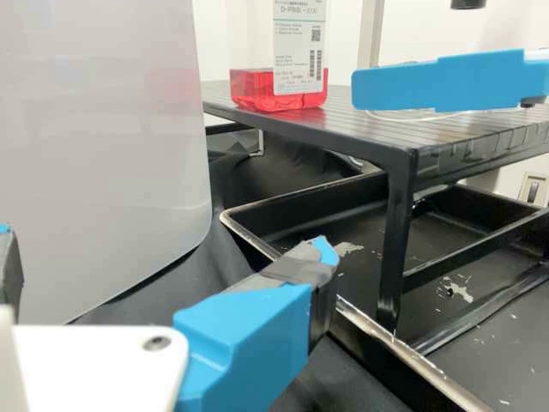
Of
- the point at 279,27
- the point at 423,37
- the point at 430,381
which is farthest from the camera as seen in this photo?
the point at 423,37

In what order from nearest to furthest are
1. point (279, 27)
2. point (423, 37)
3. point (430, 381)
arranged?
point (430, 381), point (279, 27), point (423, 37)

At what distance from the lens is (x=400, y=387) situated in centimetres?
22.5

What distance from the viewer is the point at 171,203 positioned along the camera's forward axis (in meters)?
0.345

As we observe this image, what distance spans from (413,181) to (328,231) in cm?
25.2

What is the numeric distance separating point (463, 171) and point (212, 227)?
24.4 cm

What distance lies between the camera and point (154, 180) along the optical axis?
32.3 cm

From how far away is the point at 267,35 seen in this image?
305 millimetres

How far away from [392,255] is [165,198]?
0.671 ft

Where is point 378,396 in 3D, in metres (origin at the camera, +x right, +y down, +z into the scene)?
(0.063, 0.113, 0.231)

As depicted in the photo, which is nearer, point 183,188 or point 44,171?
point 44,171

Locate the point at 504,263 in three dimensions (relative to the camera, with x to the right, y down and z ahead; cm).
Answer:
(22.2, 5.4, 37.2)

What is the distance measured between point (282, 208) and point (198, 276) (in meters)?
0.129

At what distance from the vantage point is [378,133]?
0.753ft

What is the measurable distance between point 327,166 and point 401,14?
0.940 ft

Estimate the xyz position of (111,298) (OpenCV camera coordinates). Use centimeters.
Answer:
(-13.1, 7.4, 31.3)

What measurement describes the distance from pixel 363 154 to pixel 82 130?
0.187 meters

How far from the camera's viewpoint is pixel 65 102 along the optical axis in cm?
25.0

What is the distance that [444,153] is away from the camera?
0.668ft

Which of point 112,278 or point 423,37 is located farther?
point 423,37

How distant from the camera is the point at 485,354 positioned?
0.268 m

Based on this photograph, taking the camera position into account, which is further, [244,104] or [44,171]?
[244,104]

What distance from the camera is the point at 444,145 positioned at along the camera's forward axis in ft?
0.665
